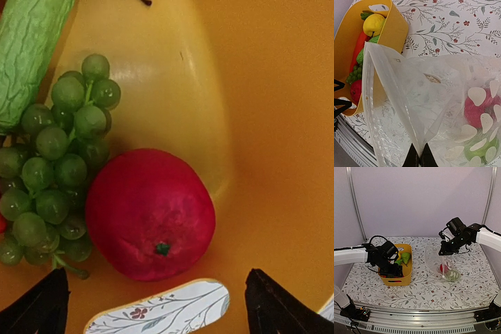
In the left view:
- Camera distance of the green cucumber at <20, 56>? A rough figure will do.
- 10 centimetres
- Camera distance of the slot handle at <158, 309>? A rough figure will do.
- 19 centimetres
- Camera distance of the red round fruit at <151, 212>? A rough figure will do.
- 10 centimetres
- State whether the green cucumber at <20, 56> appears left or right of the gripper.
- left
